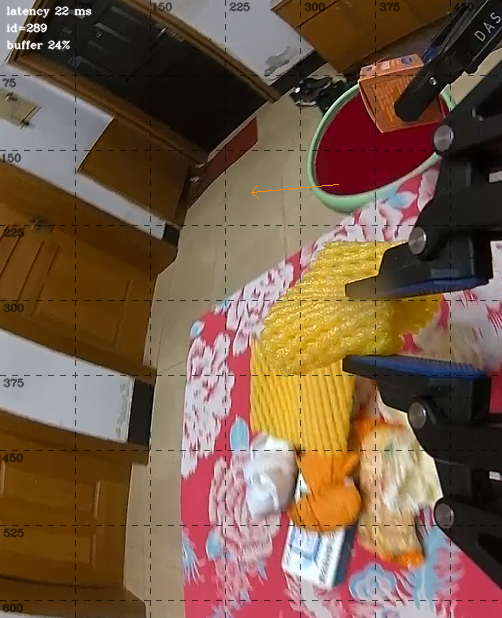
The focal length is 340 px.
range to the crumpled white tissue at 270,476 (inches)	9.2
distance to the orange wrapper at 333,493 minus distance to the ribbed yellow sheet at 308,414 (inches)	-1.2
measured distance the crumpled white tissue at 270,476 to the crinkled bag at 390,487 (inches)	3.7
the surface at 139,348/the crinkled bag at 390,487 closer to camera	crinkled bag at 390,487
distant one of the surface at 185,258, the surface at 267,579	surface at 185,258
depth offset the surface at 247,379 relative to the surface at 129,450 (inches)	-46.3
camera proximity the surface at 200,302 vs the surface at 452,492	surface at 452,492
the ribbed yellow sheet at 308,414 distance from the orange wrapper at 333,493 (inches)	2.3
